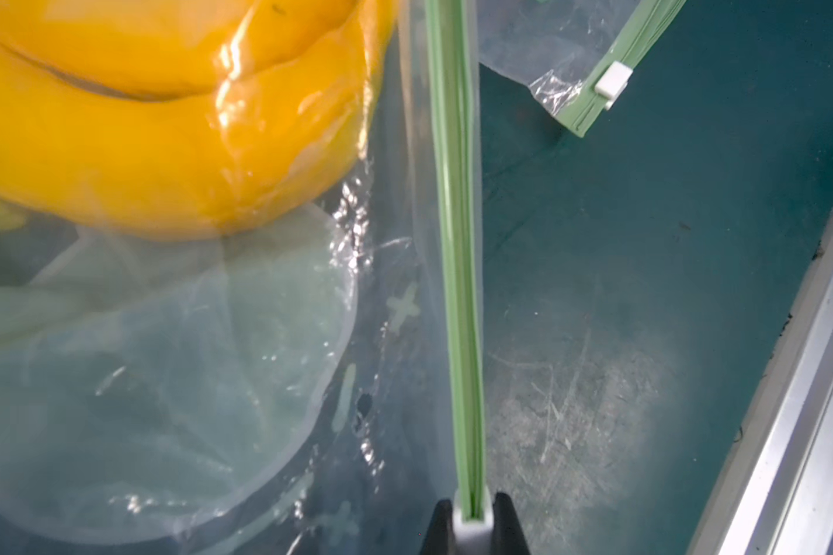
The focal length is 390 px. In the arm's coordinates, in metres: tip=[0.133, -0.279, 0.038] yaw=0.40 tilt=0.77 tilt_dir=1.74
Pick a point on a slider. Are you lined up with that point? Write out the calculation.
Slider: pixel (470, 529)
Spot straight below the gripper: (472, 485)
Error right in the image ~ -0.003 m
Error up in the image ~ -0.005 m
Image right, in the arm's axes = (cos(yaw), sin(yaw)) = (cos(0.40), sin(0.40)) = (0.921, 0.389)
Image up, in the arm's axes = (-sin(yaw), cos(yaw)) = (-0.389, 0.921)
Move = error right * image right + error up * image up = -0.003 * (0.921, 0.389) + (-0.005) * (-0.389, 0.921) = (-0.001, -0.006) m
Goal = tip + move = (0.133, -0.279) + (-0.001, -0.006) = (0.132, -0.285) m
Distance to move = sqrt((-0.001)**2 + (-0.006)**2) = 0.006 m
Lined up (within 0.02 m)? 0.006 < 0.02, so yes
